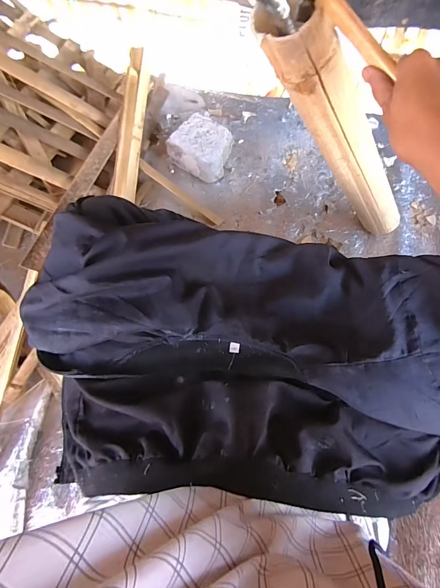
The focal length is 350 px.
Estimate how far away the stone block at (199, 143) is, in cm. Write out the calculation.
Endpoints: (167, 138), (224, 175)
Real span: about 16.1 cm
Span in pixels = sqrt((224 - 167)^2 + (175 - 138)^2) = 68 px
Distance from the camera = focal length * real span / span in pixels = 350 * 16.1 / 68 = 82.9 cm
